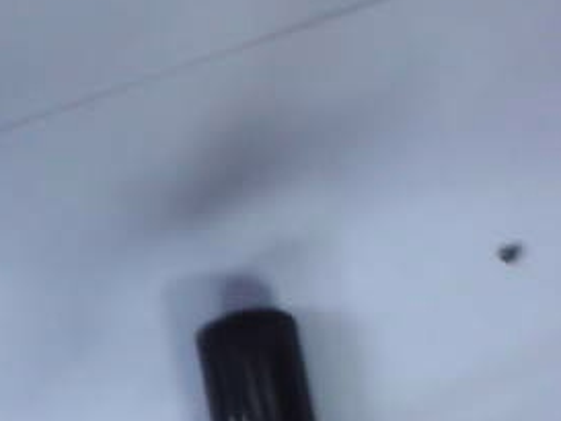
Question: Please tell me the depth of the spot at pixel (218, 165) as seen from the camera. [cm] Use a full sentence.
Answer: In this image, the depth of the spot at pixel (218, 165) is roughly 14 cm.

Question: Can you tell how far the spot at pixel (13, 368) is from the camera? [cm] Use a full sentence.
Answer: In camera coordinates, the spot at pixel (13, 368) has a depth of 14 cm.

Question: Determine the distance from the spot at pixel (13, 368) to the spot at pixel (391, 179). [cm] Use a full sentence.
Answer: The vector from the spot at pixel (13, 368) to the spot at pixel (391, 179) has a length of 6 cm.

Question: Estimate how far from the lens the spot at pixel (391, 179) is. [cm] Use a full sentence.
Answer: The spot at pixel (391, 179) appears at a camera distance of 14 cm.

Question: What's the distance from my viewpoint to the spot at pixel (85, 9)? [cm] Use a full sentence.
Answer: The spot at pixel (85, 9) appears at a camera distance of 13 cm.

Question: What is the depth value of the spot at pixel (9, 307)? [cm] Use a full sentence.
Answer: Relative to the camera, the spot at pixel (9, 307) sits at a depth of 14 cm.

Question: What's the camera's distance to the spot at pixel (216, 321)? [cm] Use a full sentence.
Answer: The z-distance from the camera to the spot at pixel (216, 321) is 14 cm.

